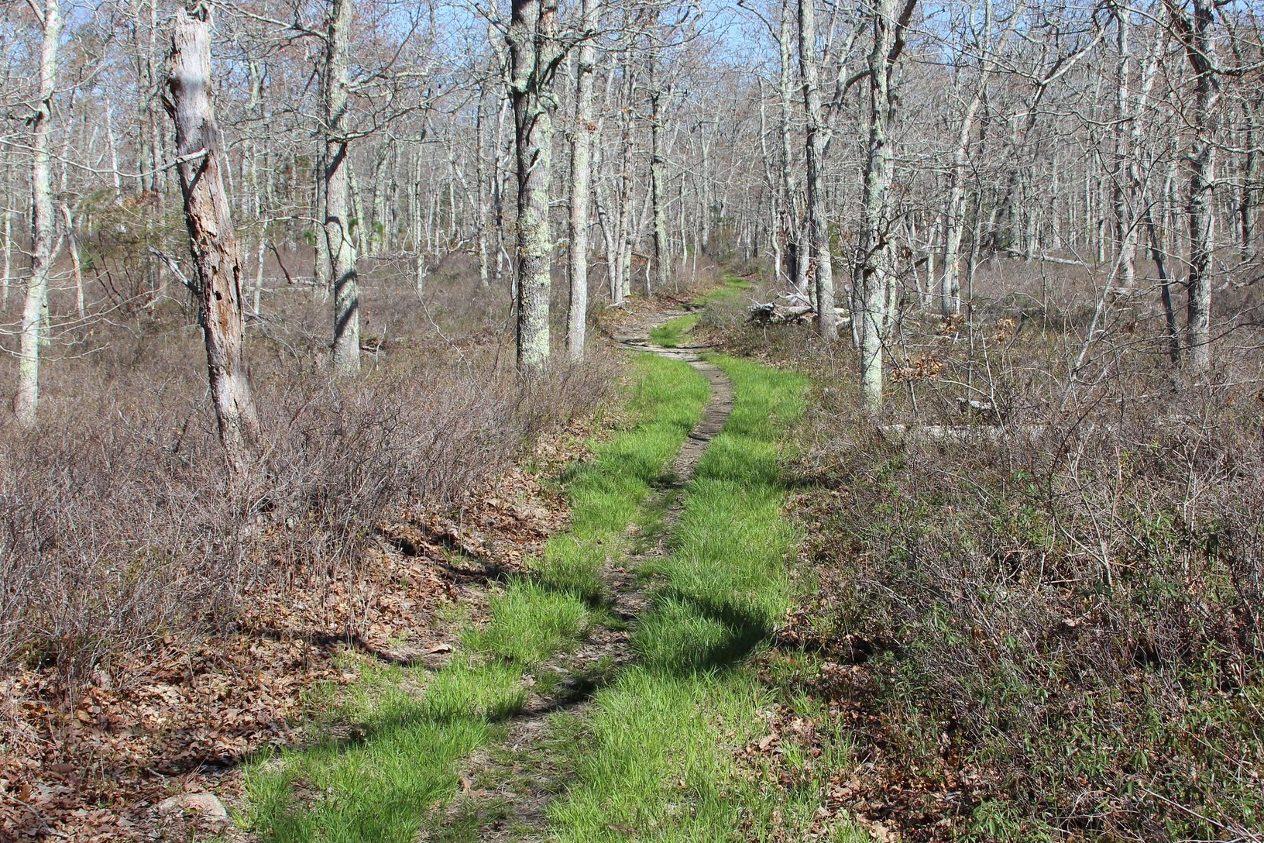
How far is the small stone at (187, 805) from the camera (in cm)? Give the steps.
Opposite edges: (155, 807), (228, 817)
Physical span ≈ 31.5 cm
Span in the image = √((228 - 155)² + (817 - 807)²) = 74 px
Focal length ≈ 940 px
Distance = focal length · physical span / span in the image = 940 · 31.5 / 74 = 400.1 cm
